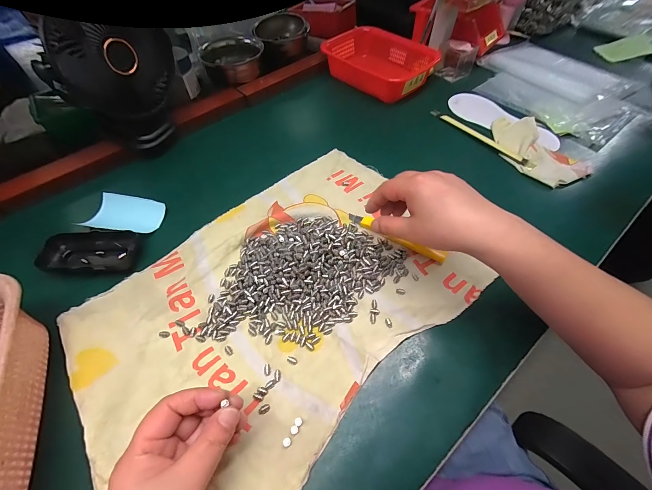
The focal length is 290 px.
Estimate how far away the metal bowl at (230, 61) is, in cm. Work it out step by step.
Edge pixels: (198, 51), (263, 51)
True size ~ 13.0 cm
Size in the image = 263 - 198 = 65 px
Distance = focal length * true size / size in the image = 290 * 13.0 / 65 = 58.0 cm
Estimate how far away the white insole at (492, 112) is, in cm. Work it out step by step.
Edge pixels: (448, 100), (559, 140)
True size ~ 21.0 cm
Size in the image = sqrt((559 - 448)**2 + (140 - 100)**2) = 118 px
Distance = focal length * true size / size in the image = 290 * 21.0 / 118 = 51.6 cm
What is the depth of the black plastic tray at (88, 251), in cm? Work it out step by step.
Edge pixels: (38, 253), (140, 252)
True size ~ 12.4 cm
Size in the image = sqrt((140 - 38)**2 + (253 - 252)**2) = 102 px
Distance = focal length * true size / size in the image = 290 * 12.4 / 102 = 35.3 cm
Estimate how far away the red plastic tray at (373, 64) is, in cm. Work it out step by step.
Edge pixels: (322, 42), (425, 82)
True size ~ 22.9 cm
Size in the image = sqrt((425 - 322)**2 + (82 - 42)**2) = 110 px
Distance = focal length * true size / size in the image = 290 * 22.9 / 110 = 60.4 cm
